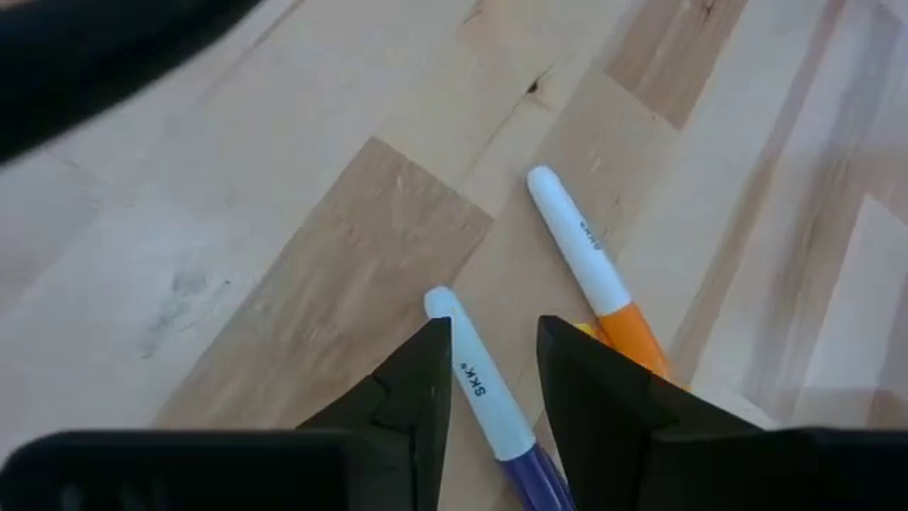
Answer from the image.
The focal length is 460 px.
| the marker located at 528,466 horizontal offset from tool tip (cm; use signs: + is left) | -1.0 |
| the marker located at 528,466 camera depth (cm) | 12.6 |
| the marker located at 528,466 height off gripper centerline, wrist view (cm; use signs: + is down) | +4.1 |
